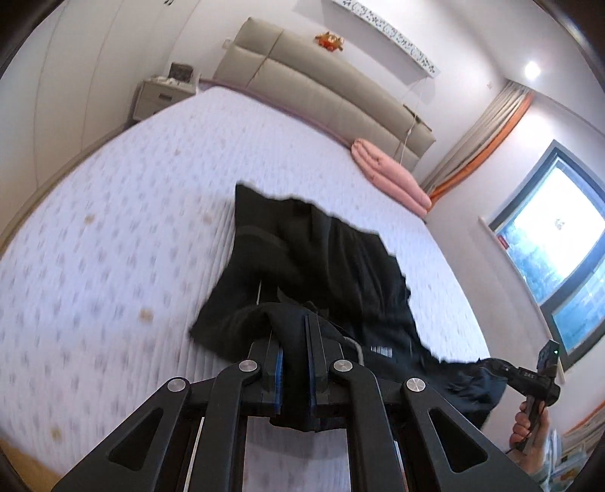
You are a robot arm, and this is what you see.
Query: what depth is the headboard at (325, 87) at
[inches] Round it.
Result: 56 in.
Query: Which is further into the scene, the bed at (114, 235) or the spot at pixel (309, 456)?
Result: The bed at (114, 235).
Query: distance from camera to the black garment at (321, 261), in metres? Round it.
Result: 0.38 m.
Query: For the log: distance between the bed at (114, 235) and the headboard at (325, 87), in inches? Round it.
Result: 70 in.
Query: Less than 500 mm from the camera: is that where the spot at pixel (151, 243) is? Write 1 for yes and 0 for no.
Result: 1
